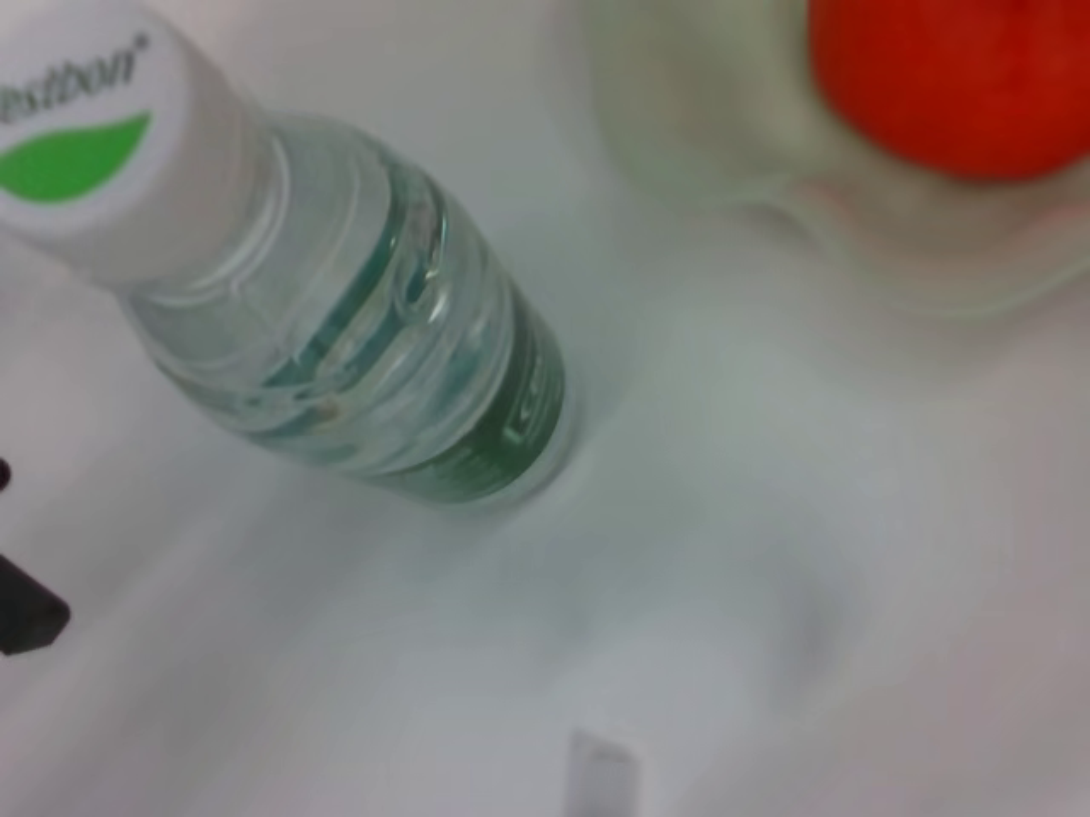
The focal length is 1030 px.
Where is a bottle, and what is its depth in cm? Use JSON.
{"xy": [297, 276], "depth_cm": 14.6}
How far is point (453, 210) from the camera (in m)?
0.179
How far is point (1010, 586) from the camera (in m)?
0.251
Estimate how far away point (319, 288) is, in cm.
14.9
